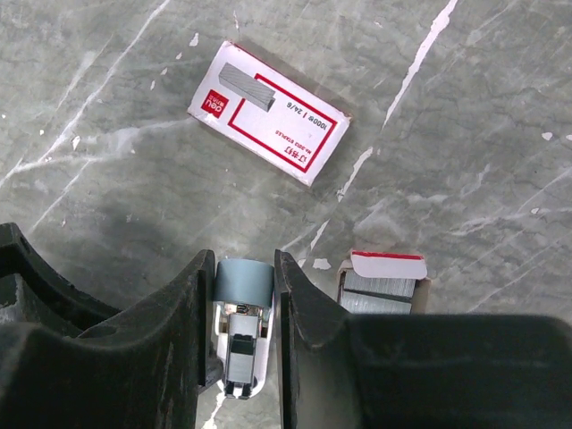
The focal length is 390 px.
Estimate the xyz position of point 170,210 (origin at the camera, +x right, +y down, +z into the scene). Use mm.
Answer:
(-62, -2, 202)

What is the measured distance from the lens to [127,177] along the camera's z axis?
0.657ft

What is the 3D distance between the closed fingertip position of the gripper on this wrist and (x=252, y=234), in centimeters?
5.4

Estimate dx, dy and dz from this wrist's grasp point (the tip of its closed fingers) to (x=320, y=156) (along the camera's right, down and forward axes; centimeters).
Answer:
(3.0, -4.4, 2.8)

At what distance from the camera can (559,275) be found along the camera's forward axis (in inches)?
7.79

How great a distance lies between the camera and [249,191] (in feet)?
0.651

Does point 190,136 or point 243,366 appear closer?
point 243,366

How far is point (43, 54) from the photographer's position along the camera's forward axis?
0.629 feet

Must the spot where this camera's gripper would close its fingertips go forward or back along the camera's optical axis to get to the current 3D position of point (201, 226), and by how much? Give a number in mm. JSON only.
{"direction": "forward", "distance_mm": 54}

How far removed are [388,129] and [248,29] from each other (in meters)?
0.083

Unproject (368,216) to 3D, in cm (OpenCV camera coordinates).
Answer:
(4.1, 0.1, 19.8)

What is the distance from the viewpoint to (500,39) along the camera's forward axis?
0.181 metres

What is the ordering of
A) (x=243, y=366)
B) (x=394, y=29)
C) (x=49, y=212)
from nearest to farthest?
(x=243, y=366) → (x=394, y=29) → (x=49, y=212)

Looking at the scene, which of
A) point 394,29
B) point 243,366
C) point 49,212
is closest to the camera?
point 243,366

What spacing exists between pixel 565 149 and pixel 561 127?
11 millimetres

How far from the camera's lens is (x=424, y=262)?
18.5cm

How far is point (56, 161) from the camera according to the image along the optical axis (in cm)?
20.1

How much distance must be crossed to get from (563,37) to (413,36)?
0.065m

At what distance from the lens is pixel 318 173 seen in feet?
0.641

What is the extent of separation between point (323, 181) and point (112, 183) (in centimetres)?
11.2

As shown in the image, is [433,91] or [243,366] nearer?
[243,366]

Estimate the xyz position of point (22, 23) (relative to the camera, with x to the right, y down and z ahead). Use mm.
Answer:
(-136, -99, 189)

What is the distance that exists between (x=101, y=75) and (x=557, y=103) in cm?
22.0

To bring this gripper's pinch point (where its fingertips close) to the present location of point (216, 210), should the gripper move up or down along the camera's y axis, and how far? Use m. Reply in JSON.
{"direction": "up", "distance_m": 0.020}

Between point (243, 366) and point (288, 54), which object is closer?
point (243, 366)

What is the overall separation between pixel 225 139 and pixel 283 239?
0.194ft

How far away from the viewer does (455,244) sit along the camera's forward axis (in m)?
0.198
